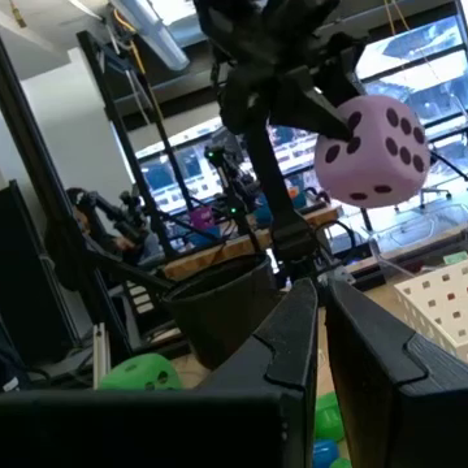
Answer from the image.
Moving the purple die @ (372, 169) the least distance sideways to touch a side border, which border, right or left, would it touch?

right

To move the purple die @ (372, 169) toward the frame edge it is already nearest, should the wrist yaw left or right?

left

